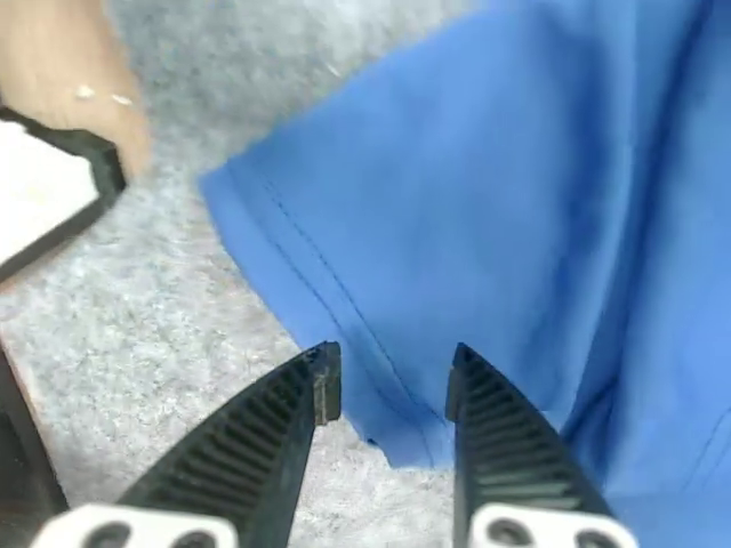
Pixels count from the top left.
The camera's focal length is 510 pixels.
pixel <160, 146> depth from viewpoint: 120 mm.
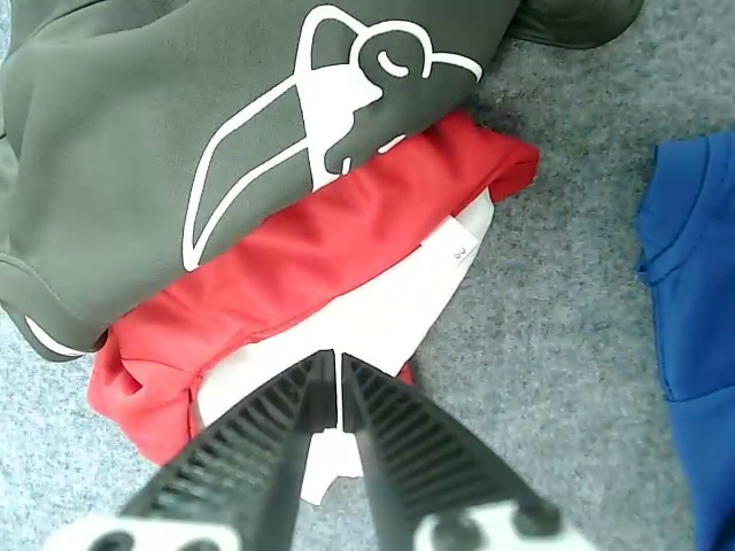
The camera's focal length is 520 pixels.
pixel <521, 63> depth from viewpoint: 222 mm.
